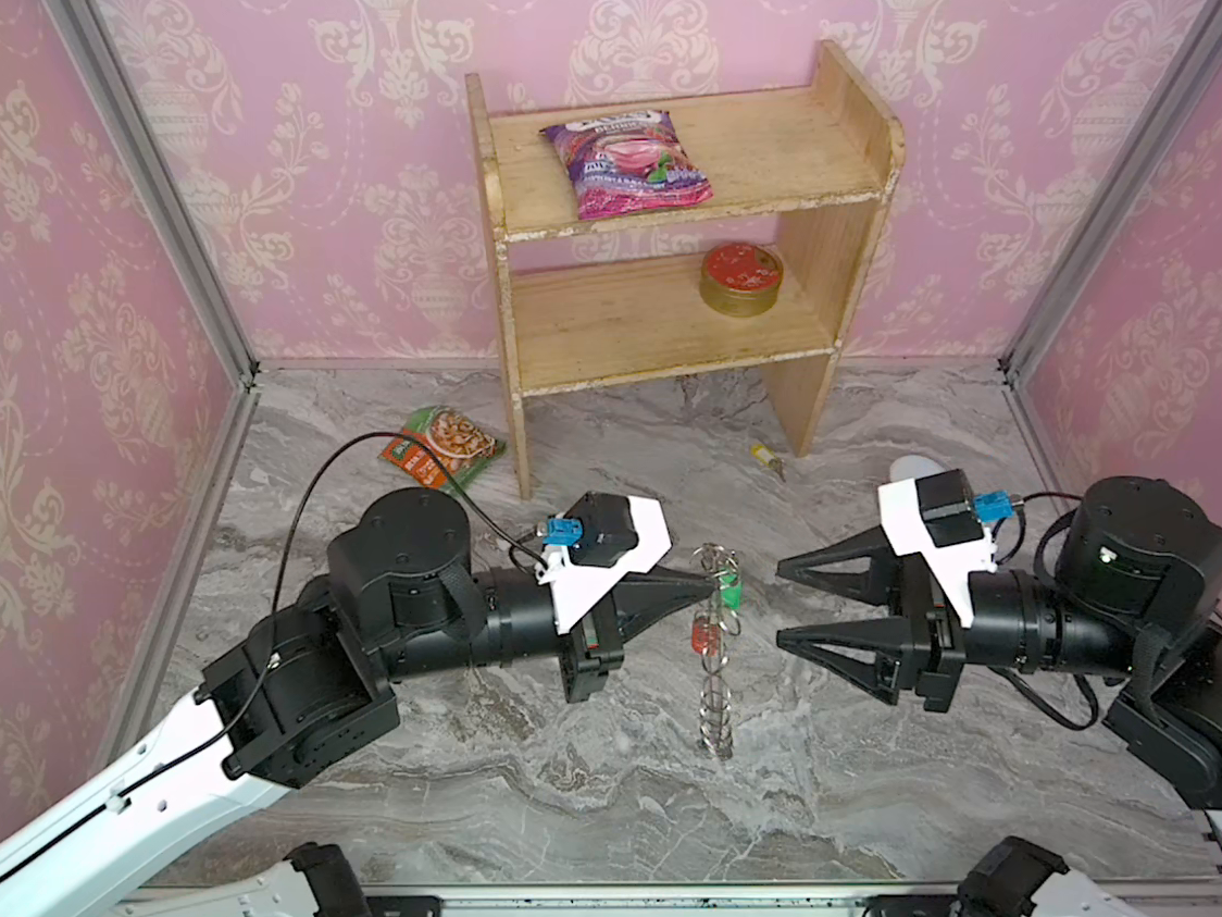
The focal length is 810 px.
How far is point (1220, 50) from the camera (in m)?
0.868
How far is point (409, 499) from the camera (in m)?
0.425
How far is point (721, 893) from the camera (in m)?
0.778
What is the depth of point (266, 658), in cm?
43.3
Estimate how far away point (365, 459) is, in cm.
112.0
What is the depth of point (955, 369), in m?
1.239
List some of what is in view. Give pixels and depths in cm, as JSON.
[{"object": "wooden two-tier shelf", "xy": [744, 234], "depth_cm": 108.9}, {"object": "round red-lid tin", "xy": [742, 281], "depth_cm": 98.0}, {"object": "purple snack bag", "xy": [633, 162], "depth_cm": 77.2}]
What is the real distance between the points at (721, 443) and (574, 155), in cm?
49.6
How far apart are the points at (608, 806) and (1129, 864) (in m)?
0.509
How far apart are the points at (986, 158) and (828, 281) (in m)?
0.293
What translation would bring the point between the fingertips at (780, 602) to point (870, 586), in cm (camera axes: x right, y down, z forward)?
6.4, -0.7, 1.6
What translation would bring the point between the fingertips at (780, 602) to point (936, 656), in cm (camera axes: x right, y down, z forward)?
7.0, 1.6, -7.2
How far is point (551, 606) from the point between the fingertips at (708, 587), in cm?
11.1
